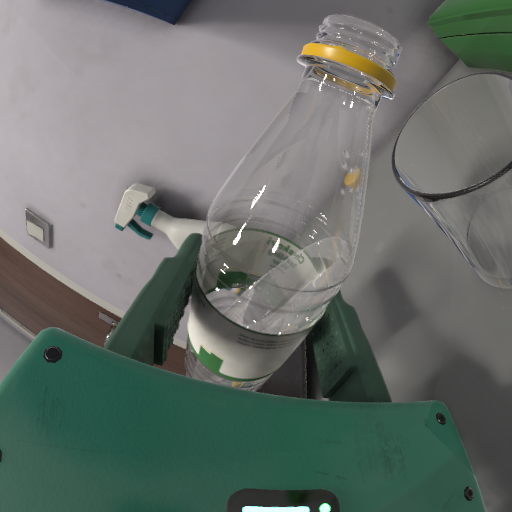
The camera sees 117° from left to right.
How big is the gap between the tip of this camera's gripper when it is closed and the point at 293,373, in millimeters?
122

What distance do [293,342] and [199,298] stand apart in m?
0.042

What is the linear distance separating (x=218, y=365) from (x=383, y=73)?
12.9cm

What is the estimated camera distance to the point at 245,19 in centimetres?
20.6

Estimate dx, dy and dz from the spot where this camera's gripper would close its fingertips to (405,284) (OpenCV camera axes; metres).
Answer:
(0.114, 0.019, 0.023)

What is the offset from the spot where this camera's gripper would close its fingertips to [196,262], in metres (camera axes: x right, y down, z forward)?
(-0.028, -0.001, -0.037)

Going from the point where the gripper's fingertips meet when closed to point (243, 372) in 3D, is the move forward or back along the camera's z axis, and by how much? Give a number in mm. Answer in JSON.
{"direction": "back", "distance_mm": 36}

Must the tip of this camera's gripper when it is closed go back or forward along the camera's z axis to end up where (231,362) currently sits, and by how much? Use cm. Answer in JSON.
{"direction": "back", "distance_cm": 4.1}

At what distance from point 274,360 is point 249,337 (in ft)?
0.085

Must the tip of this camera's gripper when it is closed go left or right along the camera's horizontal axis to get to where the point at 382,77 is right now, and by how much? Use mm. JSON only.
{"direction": "right", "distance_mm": 31}

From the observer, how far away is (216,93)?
27.3 cm

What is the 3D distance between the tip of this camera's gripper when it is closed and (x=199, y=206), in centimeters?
26.7

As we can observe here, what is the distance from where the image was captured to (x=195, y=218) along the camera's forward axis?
39.8 cm

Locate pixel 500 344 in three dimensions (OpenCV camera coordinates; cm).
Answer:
(13.2, 4.8, 8.3)

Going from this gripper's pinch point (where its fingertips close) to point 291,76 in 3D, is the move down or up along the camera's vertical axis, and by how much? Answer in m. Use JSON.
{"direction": "up", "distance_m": 0.225}

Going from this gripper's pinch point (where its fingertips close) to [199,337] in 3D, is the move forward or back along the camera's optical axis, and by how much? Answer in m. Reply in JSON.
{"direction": "back", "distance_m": 0.037}

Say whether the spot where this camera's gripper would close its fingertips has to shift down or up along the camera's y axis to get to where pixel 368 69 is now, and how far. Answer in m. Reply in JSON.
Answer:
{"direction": "up", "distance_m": 0.050}

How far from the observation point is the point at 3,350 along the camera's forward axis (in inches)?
32.60

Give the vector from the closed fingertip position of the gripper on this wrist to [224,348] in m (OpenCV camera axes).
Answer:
(-0.015, 0.035, -0.047)

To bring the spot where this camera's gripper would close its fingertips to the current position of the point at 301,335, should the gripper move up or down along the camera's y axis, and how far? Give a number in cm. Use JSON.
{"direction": "down", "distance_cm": 2.9}
